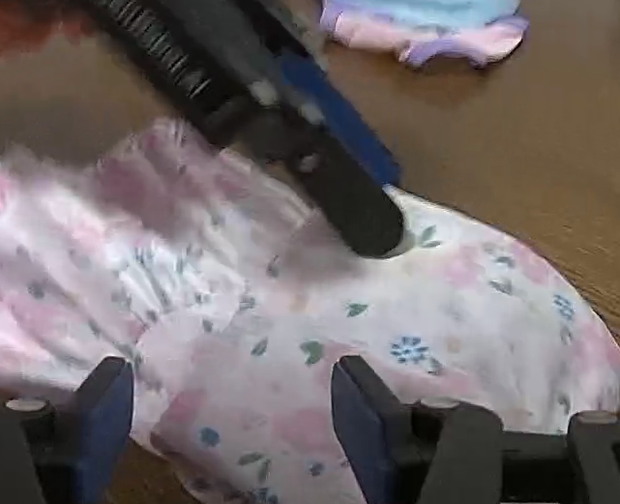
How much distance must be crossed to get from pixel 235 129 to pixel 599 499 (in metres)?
0.13

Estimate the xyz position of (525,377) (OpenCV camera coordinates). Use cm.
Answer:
(6.4, 3.8, 20.5)

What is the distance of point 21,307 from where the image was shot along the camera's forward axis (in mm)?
258

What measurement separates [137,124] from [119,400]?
1.014 feet

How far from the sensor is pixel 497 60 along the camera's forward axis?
1.591ft

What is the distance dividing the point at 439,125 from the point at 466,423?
0.34m

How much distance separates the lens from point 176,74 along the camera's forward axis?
165mm

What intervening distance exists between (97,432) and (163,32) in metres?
0.10

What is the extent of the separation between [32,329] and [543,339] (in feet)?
0.59

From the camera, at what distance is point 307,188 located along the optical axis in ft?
0.65

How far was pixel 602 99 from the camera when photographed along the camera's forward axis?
17.68 inches

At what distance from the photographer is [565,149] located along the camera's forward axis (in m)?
0.40

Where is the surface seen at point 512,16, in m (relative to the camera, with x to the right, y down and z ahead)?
(0.161, -0.180, 0.522)

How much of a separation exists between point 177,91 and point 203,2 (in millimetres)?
24

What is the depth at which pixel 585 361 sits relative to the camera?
0.22m

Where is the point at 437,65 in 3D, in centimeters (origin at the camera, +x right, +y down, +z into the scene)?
(8.9, -12.7, 47.6)

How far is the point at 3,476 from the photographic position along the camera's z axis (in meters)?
0.07

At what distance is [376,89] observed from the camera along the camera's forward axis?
444mm
